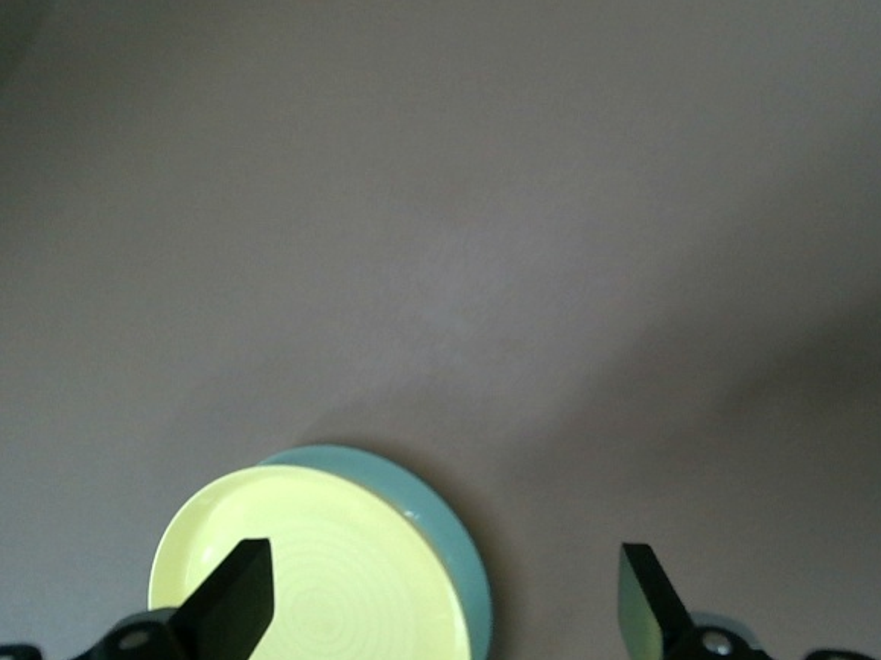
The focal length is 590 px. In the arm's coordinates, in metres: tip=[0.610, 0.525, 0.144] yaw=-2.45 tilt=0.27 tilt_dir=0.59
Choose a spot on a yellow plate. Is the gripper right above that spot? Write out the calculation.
Yellow plate: at (367, 628)
Where the gripper would land: (541, 433)
Offset right in the image ≈ -0.083 m
Offset up in the image ≈ -0.097 m
Image right, in the arm's axes = (cos(yaw), sin(yaw)) = (cos(-2.45), sin(-2.45)) = (-0.770, -0.638)
Image up, in the arm's axes = (-sin(yaw), cos(yaw)) = (0.638, -0.770)
Move = offset right × image right + offset up × image up = -0.083 × (-0.770, -0.638) + (-0.097) × (0.638, -0.770) = (0.002, 0.128) m
New position = tip + move = (0.610, 0.525) + (0.002, 0.128) = (0.612, 0.653) m
Length of the move = √(0.002² + 0.128²) = 0.128 m
Lined up (within 0.02 m)? 0.128 ≥ 0.02, so no
